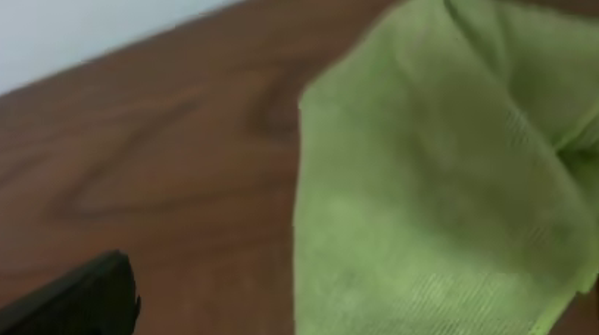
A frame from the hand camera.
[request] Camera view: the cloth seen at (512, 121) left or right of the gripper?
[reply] right
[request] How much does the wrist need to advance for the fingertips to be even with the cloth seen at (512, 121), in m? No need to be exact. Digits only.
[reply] 0.09
